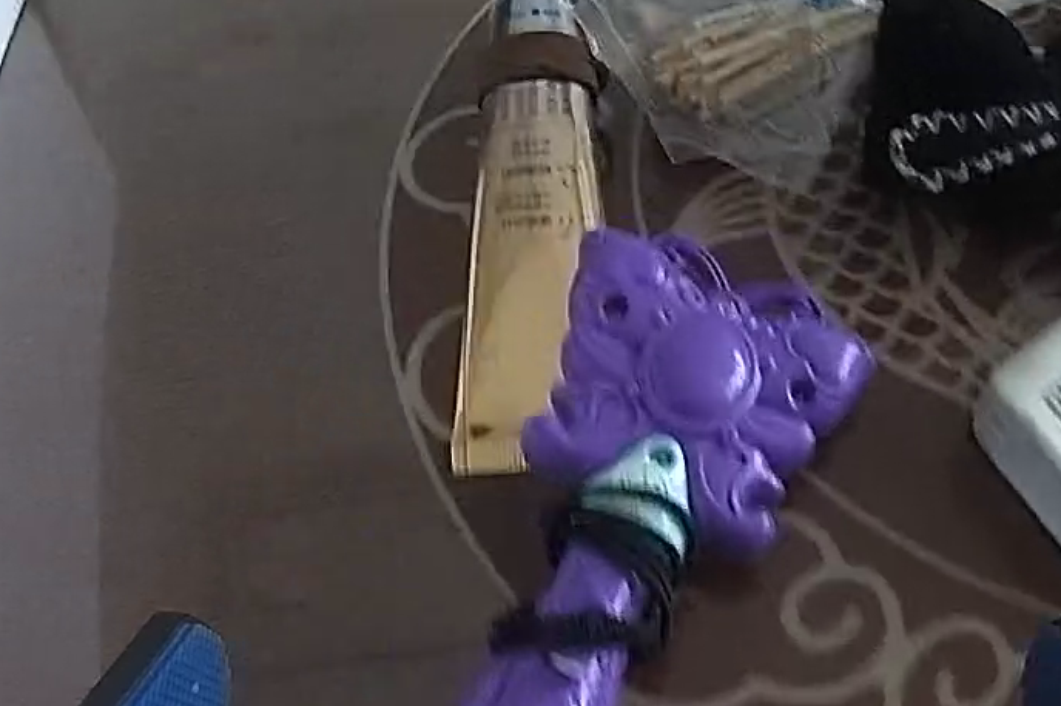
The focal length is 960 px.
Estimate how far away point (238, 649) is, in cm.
14.8
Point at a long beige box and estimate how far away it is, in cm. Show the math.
Position in the image: (522, 268)
Endpoints: (474, 198), (603, 210)
Apparent size = sqrt((603 - 474)^2 + (210 - 198)^2) = 130 px
Physical size ≈ 2.6 cm
Distance from the camera = focal length * physical size / apparent size = 960 * 2.6 / 130 = 19.2 cm
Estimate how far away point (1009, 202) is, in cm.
17.1
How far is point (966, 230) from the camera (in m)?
0.193
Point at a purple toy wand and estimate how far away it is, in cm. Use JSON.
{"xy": [626, 498], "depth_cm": 13.7}
